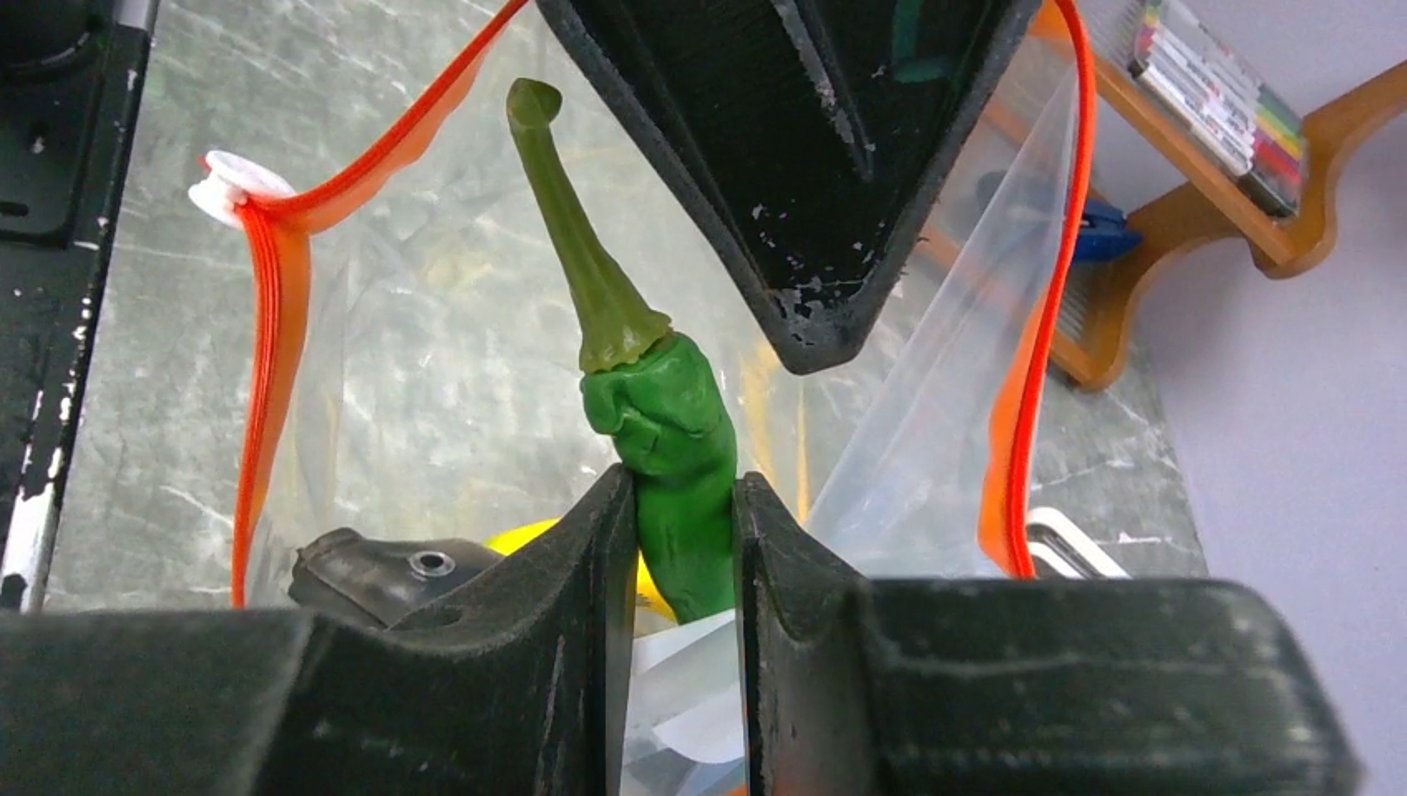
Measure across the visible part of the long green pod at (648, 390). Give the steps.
Actual span ≈ 10.2 cm
Edges: (536, 82), (727, 607)
Span in the image = √((727 − 536)² + (607 − 82)²) = 559 px
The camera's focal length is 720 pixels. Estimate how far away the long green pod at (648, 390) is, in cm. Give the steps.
Depth = focal length × actual span ÷ span in the image = 720 × 10.2 ÷ 559 = 13.1 cm
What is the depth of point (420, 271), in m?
0.36
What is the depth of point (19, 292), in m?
0.28
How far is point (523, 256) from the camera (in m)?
0.39
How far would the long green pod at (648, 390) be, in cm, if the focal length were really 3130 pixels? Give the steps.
Depth = focal length × actual span ÷ span in the image = 3130 × 10.2 ÷ 559 = 57.1 cm
